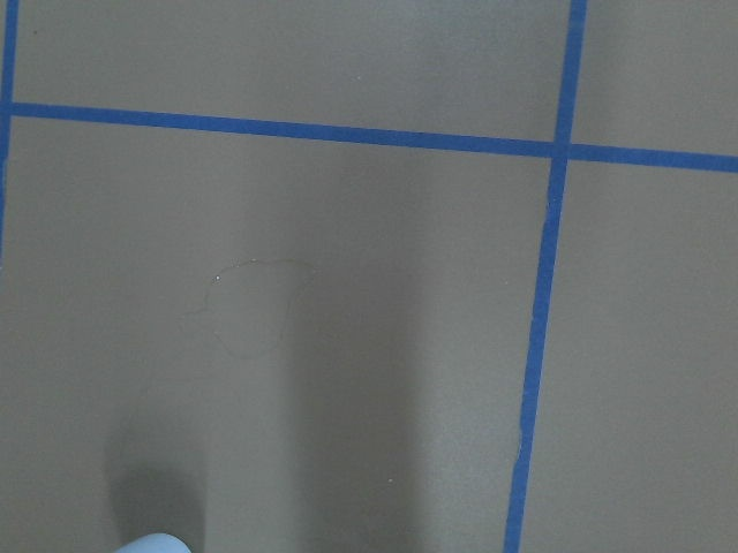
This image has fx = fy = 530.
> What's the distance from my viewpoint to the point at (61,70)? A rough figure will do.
about 39cm
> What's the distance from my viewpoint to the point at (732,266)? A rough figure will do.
about 33cm
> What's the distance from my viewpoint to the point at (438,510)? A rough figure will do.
about 37cm
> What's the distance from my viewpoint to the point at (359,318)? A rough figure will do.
about 37cm
